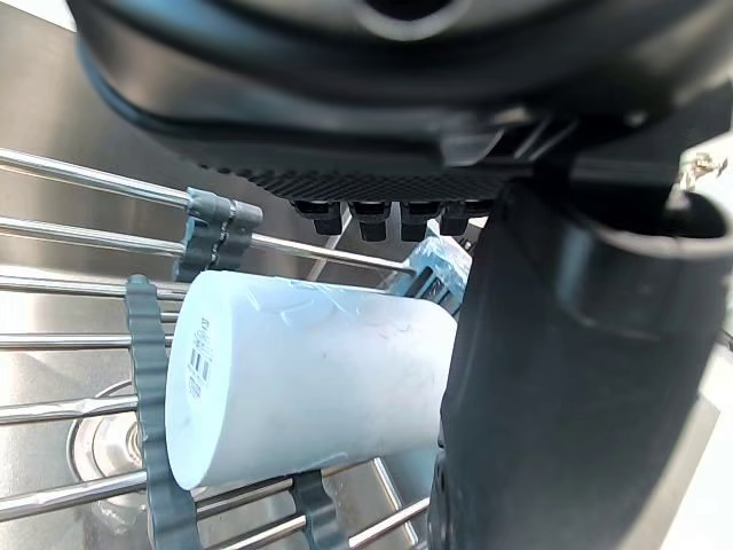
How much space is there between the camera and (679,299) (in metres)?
0.04

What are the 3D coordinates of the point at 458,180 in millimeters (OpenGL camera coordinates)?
(14, 21, -64)

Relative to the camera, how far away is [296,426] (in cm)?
10.2

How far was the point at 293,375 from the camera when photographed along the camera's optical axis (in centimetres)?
9.8

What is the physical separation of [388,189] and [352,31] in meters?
0.04

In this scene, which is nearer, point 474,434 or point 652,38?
point 652,38

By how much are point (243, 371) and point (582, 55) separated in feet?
0.31

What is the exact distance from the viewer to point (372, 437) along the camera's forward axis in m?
0.12

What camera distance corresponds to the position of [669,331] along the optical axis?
4.3 cm

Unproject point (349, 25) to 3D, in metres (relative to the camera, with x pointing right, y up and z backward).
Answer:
(-0.004, 0.028, -0.036)

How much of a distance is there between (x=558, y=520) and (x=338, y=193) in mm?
76

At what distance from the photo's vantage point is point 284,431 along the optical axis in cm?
10.1

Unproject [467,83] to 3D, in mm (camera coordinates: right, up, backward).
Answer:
(10, 25, -41)

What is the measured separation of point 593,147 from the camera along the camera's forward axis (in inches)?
1.88

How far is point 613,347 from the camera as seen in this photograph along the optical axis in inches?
1.80

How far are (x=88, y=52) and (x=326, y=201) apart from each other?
0.05m

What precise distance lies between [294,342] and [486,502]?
62 millimetres

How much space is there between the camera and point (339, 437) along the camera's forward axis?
11.3 centimetres

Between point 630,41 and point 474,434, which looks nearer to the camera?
point 630,41

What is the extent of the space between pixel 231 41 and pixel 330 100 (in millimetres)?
12
